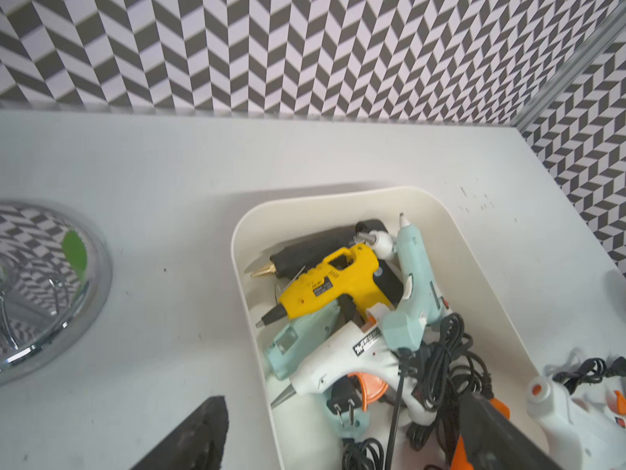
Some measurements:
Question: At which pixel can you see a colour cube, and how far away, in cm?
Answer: No colour cube in view, so I can't say.

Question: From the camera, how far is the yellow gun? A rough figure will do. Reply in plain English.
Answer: Approximately 25 centimetres.

